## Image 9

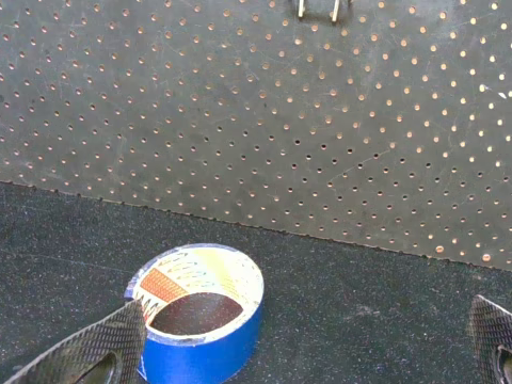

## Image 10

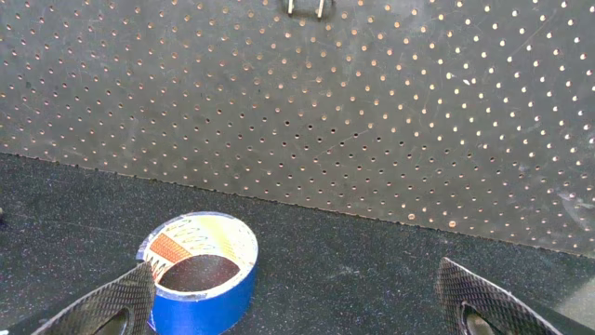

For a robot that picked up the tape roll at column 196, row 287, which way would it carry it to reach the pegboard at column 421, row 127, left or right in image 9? Right.
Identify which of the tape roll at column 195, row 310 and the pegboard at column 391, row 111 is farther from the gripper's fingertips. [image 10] The pegboard.
